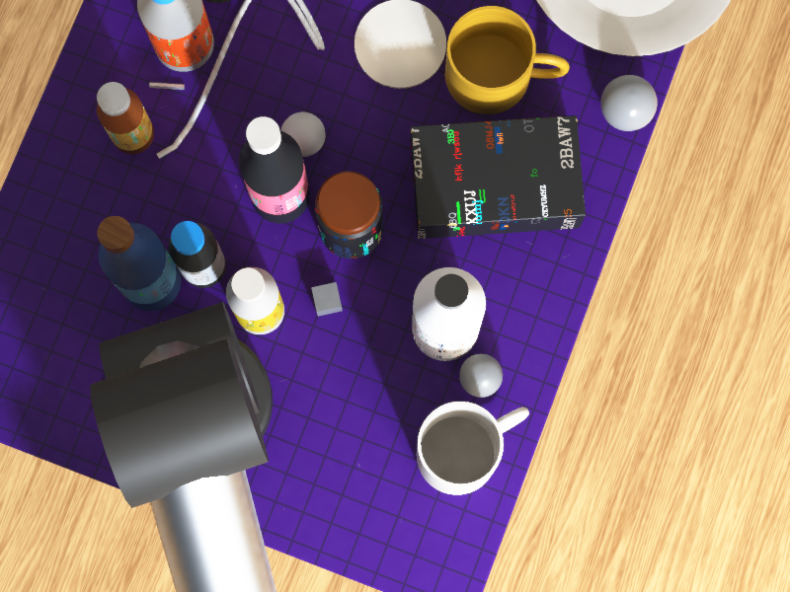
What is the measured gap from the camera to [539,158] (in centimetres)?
170.2

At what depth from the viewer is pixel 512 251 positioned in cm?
174.6

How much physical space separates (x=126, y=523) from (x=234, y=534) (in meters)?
1.148

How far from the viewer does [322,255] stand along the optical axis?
5.726 ft

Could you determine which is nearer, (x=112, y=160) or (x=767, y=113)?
(x=112, y=160)

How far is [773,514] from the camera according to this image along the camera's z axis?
8.203 ft

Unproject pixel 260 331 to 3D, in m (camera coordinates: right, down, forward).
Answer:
(-0.134, 0.035, 1.709)

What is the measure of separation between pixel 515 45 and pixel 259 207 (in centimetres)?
31.9

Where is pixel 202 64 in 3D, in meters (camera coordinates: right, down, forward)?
(-0.198, -0.239, 1.781)

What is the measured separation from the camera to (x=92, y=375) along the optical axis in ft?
5.655

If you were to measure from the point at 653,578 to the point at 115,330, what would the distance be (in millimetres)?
1064

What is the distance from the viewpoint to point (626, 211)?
2582mm

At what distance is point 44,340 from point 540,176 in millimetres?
522

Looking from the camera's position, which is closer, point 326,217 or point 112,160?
point 326,217

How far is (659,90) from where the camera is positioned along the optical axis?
177.6cm

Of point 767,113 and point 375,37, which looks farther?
point 767,113

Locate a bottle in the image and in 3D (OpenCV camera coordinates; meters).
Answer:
(137,263), at (-0.235, -0.029, 1.573)

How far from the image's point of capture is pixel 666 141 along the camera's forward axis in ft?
8.534
